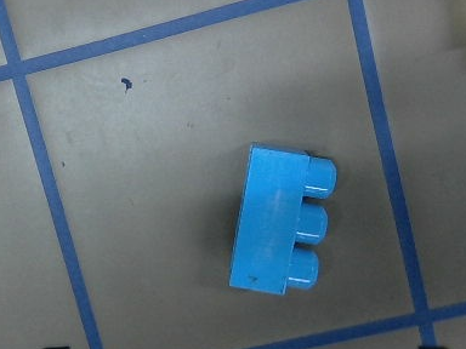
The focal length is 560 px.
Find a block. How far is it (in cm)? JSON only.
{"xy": [278, 219], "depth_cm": 36.9}
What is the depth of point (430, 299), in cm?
40.1
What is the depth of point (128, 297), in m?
0.415
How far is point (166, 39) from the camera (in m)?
0.387
